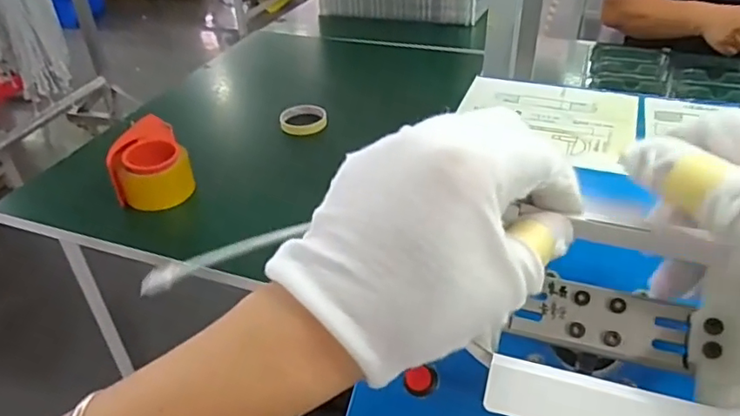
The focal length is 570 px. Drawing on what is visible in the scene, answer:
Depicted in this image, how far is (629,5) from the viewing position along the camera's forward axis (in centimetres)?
126.7

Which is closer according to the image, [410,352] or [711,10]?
[410,352]

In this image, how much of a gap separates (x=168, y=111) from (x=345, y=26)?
0.51 metres

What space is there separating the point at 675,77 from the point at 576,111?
0.82 meters

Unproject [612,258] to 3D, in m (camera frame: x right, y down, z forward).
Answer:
(0.128, 0.027, 0.299)

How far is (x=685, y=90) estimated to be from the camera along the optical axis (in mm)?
1074

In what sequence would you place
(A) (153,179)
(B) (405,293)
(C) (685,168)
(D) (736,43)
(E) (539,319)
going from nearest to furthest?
(B) (405,293) < (C) (685,168) < (E) (539,319) < (A) (153,179) < (D) (736,43)

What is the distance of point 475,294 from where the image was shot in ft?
0.62

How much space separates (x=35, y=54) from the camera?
6.123 ft

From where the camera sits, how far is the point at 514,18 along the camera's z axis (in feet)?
1.90

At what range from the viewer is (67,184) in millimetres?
924

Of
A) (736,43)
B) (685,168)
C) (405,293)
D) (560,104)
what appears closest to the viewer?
(405,293)

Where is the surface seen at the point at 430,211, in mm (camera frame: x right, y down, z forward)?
(19, 1, 180)

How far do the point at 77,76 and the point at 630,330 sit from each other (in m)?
2.74

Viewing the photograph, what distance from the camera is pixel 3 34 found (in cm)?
185.9

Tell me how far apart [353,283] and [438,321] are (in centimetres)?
3.1

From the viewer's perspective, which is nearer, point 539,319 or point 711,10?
point 539,319

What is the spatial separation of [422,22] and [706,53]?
0.64 metres

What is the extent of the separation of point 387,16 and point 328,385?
1386mm

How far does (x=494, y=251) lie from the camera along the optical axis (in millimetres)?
187

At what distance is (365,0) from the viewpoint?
1467 mm

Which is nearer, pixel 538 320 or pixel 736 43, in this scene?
pixel 538 320

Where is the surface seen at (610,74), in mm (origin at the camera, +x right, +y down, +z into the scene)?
(491, -273, 1155)
